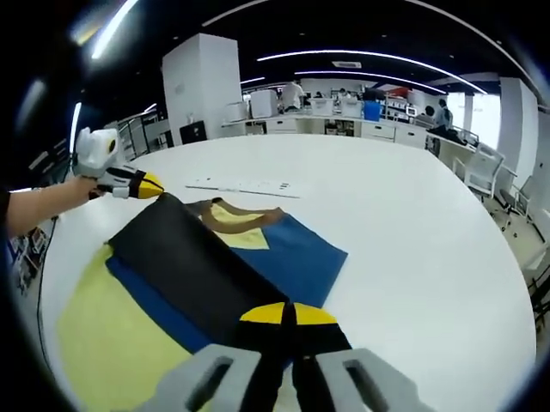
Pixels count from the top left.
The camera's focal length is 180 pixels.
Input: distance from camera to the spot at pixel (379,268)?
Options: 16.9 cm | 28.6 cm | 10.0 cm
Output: 16.9 cm
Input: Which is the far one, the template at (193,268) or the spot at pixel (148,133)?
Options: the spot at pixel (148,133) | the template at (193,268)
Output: the spot at pixel (148,133)
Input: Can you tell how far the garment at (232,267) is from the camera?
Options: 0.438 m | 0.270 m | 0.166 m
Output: 0.166 m
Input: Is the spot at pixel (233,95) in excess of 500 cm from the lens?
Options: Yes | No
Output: No
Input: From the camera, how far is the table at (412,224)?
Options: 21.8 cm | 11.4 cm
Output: 21.8 cm
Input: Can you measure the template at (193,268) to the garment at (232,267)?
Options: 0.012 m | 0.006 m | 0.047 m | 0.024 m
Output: 0.047 m
